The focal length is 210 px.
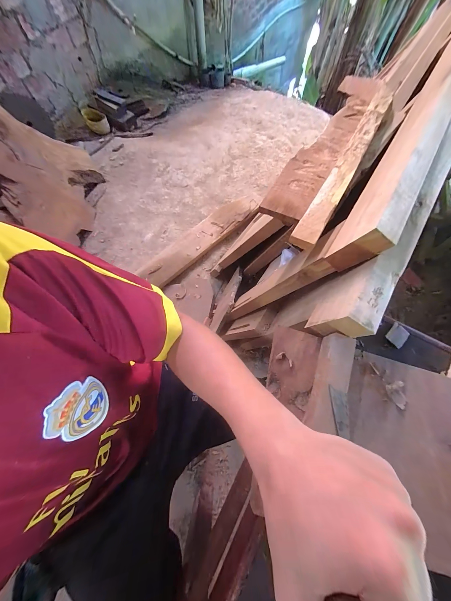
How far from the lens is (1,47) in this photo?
125.1 cm

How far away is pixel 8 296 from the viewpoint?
5.58 inches

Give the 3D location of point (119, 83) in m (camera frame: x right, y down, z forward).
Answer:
(-0.881, -1.802, 1.771)

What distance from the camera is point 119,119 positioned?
4.925ft

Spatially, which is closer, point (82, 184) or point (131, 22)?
point (82, 184)

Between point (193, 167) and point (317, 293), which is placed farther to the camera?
point (193, 167)

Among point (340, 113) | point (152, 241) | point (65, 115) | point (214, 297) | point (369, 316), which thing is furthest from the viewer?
point (65, 115)

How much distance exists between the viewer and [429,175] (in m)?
0.321

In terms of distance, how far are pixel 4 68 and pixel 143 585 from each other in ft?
7.975

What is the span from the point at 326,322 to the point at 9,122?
63.09 inches

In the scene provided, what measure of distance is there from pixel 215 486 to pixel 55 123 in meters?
2.449

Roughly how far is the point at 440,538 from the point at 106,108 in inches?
91.74

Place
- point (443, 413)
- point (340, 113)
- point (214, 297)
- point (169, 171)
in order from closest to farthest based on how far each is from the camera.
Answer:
point (443, 413) < point (340, 113) < point (214, 297) < point (169, 171)

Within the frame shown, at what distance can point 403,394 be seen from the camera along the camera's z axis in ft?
0.952

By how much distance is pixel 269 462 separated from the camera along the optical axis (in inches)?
5.90

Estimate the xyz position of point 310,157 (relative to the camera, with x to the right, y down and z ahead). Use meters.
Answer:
(0.186, -0.311, 0.465)

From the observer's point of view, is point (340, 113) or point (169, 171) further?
point (169, 171)

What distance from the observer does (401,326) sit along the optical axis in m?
0.349

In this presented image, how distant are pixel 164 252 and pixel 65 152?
80.4cm

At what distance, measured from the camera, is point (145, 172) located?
142.5 cm

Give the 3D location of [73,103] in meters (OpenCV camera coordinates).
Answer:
(-1.128, -1.464, 1.583)

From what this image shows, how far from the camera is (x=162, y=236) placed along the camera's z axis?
1.234 metres

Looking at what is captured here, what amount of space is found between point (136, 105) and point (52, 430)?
7.229ft
